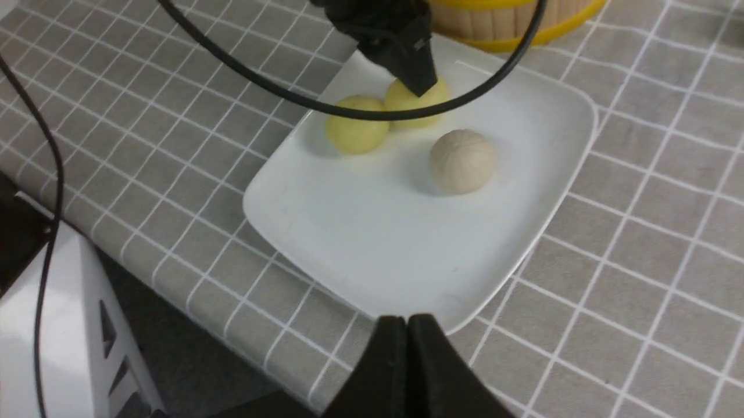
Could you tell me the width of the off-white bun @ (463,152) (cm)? 5.3
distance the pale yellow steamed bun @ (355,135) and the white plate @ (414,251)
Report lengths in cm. 11.2
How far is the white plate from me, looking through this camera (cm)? 43.1
